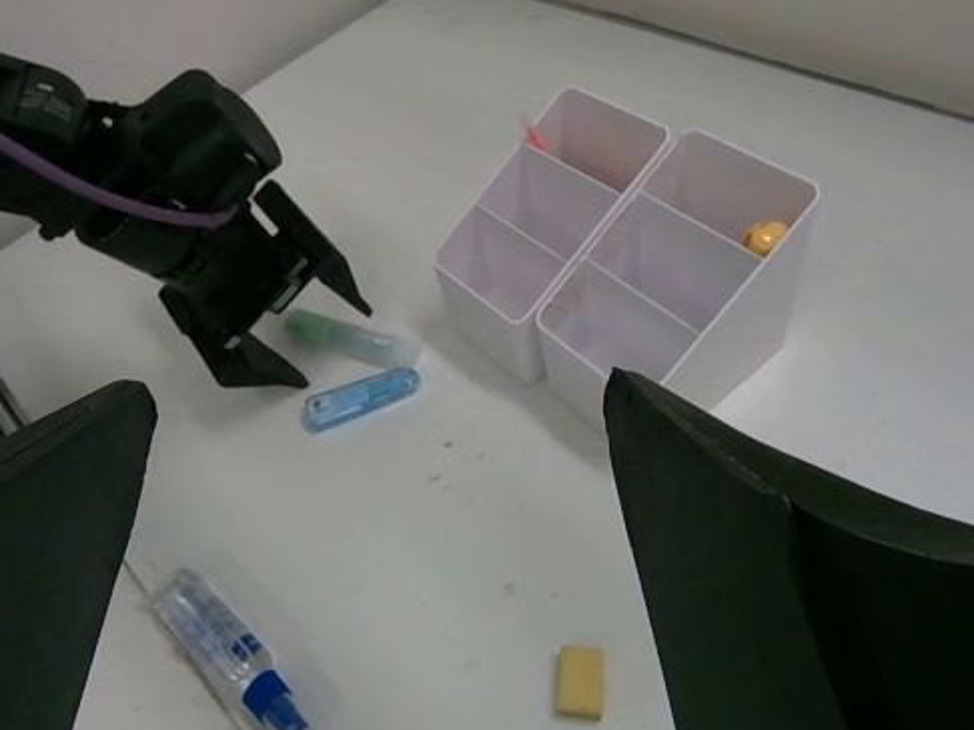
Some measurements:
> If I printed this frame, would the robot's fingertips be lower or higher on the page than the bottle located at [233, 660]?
Higher
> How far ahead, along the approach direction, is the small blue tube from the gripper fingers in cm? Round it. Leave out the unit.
22
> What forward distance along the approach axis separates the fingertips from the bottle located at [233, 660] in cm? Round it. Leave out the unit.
4
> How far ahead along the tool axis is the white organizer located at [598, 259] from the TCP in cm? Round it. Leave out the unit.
26
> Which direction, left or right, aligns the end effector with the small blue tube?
left
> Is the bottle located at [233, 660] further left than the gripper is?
Yes
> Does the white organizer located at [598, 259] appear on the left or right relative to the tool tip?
right
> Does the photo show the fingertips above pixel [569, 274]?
No
